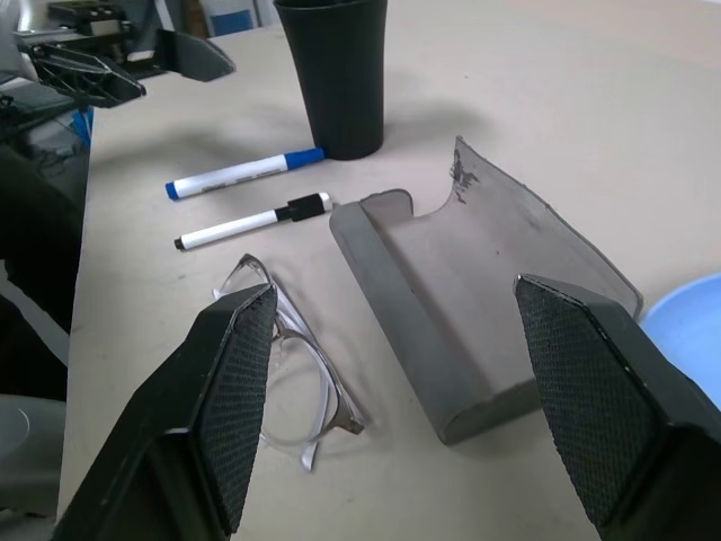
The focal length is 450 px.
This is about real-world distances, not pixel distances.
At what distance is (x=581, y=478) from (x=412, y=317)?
139mm

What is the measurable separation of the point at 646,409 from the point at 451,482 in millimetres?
130

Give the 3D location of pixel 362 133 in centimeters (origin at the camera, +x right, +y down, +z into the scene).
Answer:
(0.7, -10.7, 34.8)

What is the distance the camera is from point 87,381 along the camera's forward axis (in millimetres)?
230

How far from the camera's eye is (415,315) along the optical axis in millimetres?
213

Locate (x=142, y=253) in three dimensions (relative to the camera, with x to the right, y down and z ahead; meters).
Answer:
(-0.143, -0.012, 0.299)

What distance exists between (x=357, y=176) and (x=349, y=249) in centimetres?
11.0

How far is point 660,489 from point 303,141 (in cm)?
38.1

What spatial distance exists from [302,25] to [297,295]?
174 millimetres

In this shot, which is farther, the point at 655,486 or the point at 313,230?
the point at 313,230

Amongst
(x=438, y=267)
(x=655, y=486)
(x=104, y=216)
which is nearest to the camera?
(x=655, y=486)

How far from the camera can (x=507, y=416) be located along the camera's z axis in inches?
7.34

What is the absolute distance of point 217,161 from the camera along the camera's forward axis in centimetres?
38.8

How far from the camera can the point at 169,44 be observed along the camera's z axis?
0.32m

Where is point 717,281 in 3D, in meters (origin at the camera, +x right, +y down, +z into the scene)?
(0.163, 0.005, 0.197)

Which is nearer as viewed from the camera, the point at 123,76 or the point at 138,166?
the point at 123,76

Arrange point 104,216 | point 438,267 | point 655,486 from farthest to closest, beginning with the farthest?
1. point 104,216
2. point 438,267
3. point 655,486

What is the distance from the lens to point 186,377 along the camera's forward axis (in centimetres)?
6.6

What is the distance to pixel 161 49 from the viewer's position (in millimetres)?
320

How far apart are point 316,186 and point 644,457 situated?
0.31m

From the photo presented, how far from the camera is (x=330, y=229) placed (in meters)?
0.28

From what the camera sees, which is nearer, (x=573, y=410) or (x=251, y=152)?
(x=573, y=410)

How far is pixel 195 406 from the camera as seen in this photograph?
61 millimetres
